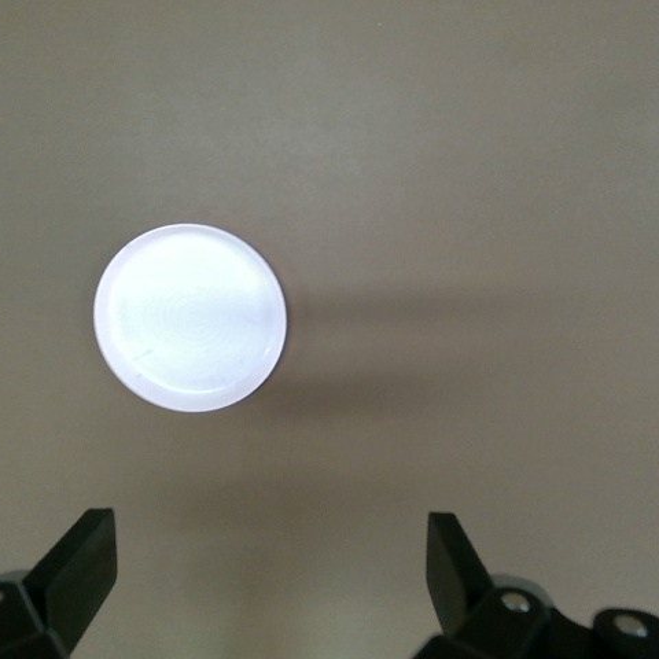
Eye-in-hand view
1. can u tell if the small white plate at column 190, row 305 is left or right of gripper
Left
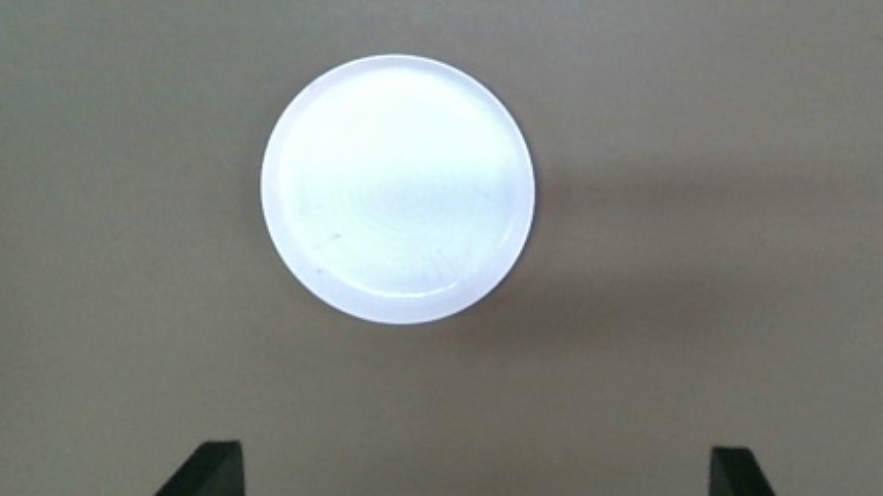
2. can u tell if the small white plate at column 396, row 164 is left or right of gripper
Left
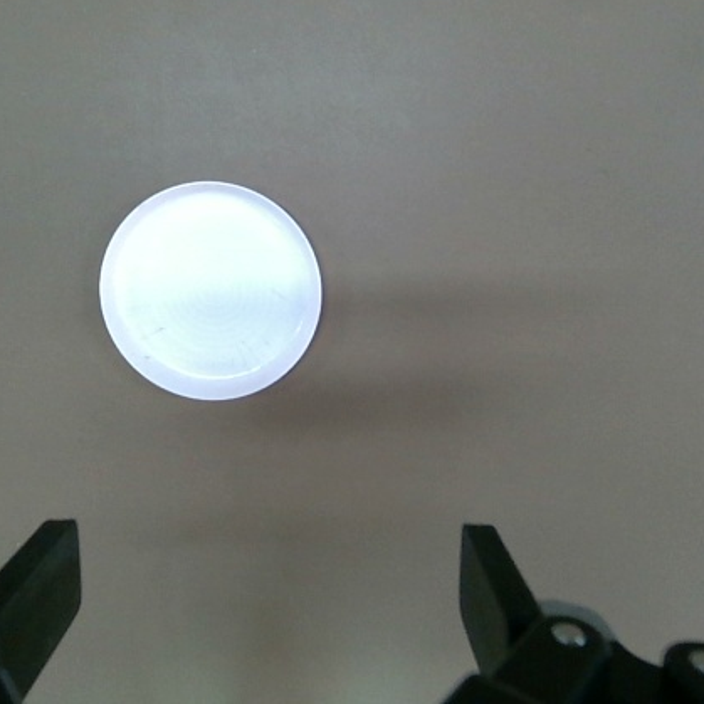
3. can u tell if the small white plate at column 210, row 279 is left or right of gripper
Left
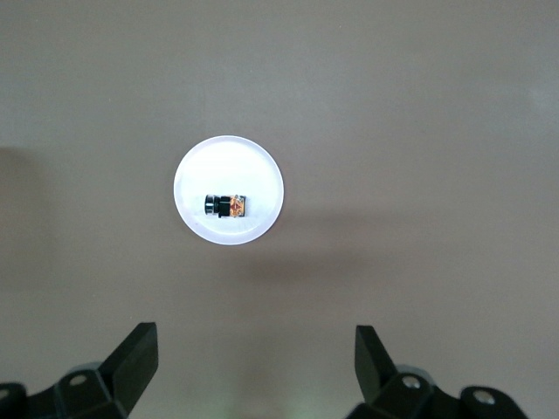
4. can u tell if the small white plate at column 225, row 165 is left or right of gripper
Left
